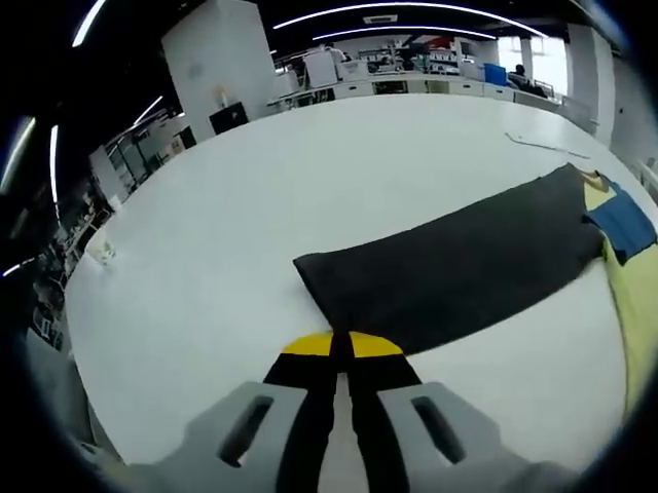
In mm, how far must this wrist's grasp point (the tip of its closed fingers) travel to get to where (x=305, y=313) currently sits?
26

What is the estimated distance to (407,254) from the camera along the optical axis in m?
0.153

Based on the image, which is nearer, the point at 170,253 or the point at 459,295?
the point at 459,295

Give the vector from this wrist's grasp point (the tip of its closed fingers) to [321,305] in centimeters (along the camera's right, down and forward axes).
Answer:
(-0.8, -1.0, 0.8)

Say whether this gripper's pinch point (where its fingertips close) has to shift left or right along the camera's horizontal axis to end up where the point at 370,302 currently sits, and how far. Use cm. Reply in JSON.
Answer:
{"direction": "right", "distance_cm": 2.3}

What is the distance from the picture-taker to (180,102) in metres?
1.705

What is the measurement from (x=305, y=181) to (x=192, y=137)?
115.66 inches

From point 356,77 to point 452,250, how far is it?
223.8 cm

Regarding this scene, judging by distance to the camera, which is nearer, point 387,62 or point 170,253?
point 170,253

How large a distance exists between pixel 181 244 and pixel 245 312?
0.180 meters

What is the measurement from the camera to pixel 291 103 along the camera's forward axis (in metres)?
2.133

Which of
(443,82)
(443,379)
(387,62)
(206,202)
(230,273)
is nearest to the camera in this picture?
(443,379)

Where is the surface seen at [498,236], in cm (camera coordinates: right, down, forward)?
(12.9, -0.4, 14.1)

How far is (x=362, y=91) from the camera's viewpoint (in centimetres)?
173.4

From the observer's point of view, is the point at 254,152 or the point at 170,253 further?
the point at 254,152

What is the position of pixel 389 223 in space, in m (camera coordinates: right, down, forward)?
(0.045, -0.016, 0.188)

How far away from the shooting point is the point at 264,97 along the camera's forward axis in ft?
6.286

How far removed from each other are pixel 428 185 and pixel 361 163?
0.104 m

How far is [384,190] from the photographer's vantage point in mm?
227

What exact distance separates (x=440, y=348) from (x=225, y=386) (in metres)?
0.139

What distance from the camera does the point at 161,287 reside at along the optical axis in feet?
0.627

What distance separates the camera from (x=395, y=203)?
0.678 ft

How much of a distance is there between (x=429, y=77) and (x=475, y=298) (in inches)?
103.03

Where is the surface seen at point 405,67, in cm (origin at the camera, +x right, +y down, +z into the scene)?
(173.8, -452.1, 406.5)

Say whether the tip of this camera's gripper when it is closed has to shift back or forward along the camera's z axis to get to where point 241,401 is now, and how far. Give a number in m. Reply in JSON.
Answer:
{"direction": "back", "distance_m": 0.072}

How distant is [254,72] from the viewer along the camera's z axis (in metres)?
1.803

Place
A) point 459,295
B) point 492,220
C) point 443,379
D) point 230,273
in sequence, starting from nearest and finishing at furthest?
point 443,379
point 459,295
point 492,220
point 230,273
